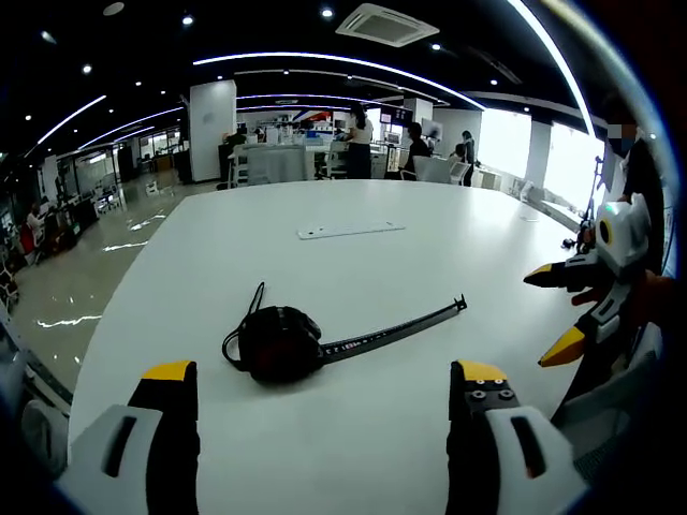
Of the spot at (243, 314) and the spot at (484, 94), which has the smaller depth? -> The spot at (243, 314).
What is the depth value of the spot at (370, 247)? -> 506mm.
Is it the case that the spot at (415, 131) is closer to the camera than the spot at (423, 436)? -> No.
